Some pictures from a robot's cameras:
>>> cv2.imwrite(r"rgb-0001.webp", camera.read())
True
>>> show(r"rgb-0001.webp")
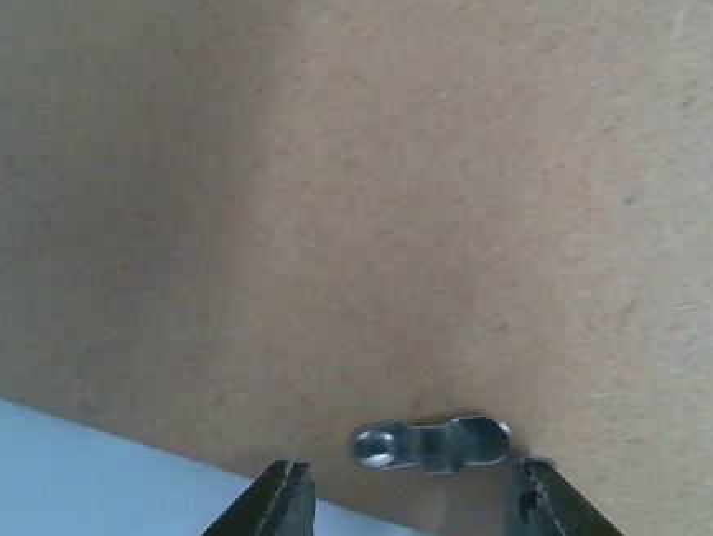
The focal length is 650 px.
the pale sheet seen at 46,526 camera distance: 12.0 centimetres
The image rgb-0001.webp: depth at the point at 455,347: 9.6 centimetres
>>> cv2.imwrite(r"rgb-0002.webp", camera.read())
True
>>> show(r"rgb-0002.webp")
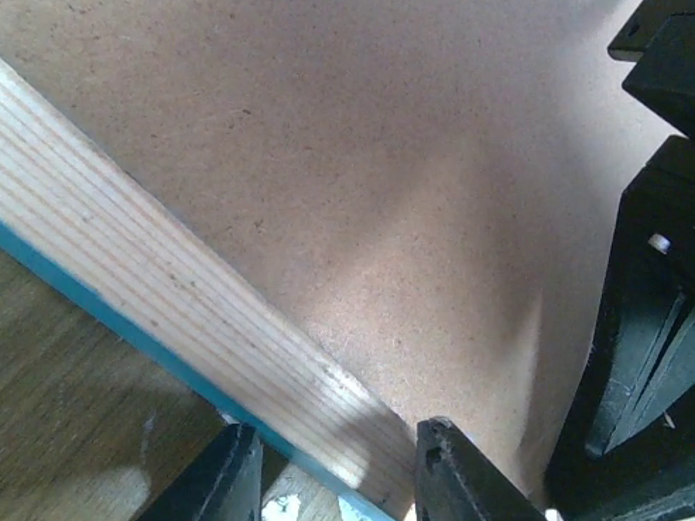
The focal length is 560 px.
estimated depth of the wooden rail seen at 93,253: 7.4 centimetres
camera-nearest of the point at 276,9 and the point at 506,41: The point at 276,9
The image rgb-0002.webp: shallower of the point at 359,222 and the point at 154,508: The point at 154,508
